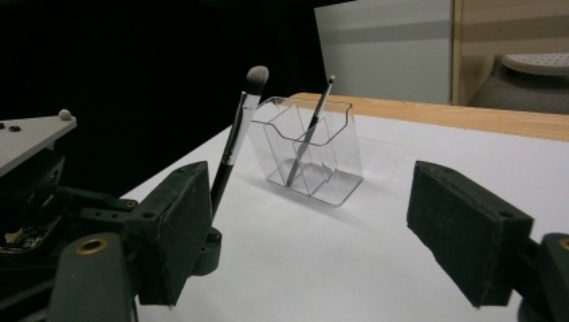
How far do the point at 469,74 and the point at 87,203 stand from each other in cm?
165.5

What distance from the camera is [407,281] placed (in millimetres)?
240

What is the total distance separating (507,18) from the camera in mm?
1086

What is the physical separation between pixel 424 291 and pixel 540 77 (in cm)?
186.6

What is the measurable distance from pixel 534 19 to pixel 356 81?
2.494 ft

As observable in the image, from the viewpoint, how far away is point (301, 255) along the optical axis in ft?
0.953

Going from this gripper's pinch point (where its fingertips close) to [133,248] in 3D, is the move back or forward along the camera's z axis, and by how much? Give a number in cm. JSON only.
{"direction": "back", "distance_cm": 4.3}

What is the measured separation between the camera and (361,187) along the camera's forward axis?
347 mm

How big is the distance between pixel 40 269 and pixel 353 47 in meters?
1.578

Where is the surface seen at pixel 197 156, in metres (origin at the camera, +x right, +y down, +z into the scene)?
(-0.156, -0.010, 0.533)

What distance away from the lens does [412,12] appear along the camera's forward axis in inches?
49.54

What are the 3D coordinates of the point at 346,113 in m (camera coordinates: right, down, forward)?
(0.066, -0.050, 0.300)

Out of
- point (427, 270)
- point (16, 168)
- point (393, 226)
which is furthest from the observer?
point (393, 226)

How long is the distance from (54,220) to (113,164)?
880 mm

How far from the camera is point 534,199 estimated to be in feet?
0.878

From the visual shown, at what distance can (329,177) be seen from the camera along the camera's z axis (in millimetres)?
308

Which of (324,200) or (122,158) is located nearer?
(324,200)

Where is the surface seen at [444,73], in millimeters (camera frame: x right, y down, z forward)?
(739, -405, 1322)

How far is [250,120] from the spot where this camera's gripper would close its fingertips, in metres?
0.049

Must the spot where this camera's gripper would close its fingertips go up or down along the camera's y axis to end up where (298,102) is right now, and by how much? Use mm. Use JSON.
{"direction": "up", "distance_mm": 81}

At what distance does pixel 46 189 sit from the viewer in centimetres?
16.8

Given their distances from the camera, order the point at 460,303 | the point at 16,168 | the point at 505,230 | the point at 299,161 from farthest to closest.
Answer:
1. the point at 299,161
2. the point at 460,303
3. the point at 16,168
4. the point at 505,230

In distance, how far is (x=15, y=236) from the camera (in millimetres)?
156

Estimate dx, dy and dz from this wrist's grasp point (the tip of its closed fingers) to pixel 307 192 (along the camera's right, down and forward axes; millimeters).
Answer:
(21, 29, 241)

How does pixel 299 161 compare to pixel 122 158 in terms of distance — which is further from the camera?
pixel 122 158

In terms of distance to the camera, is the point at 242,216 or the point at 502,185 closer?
the point at 502,185

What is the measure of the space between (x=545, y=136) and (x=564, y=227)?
16.9 cm
